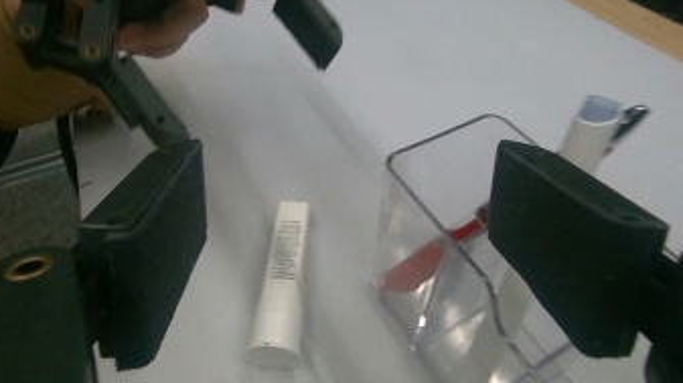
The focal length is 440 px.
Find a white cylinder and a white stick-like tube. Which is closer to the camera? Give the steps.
White cylinder: at (596, 122), depth ≈ 14.3 cm
White stick-like tube: at (274, 351), depth ≈ 20.6 cm
Compare the depths: 14.3 < 20.6
Closer: white cylinder
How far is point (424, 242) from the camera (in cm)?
16.9
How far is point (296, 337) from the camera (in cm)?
21.0
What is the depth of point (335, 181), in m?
0.30
